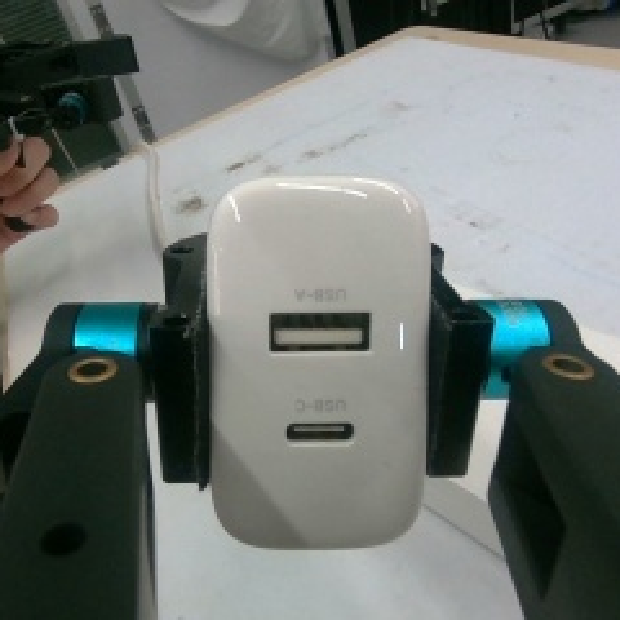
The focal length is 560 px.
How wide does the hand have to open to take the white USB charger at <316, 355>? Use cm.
The white USB charger at <316, 355>: about 3.3 cm.
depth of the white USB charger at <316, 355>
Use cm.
Its depth is about 8.9 cm.
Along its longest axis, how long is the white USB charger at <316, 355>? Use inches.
2.3 in end to end.
